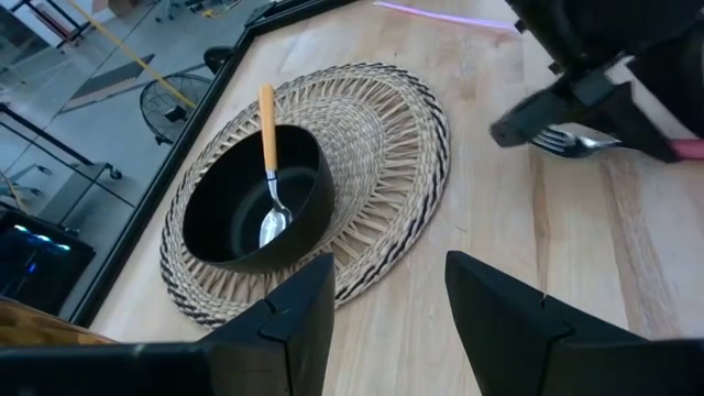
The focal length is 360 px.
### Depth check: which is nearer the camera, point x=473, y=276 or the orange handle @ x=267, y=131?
Point x=473, y=276

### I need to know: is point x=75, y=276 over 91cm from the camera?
Yes

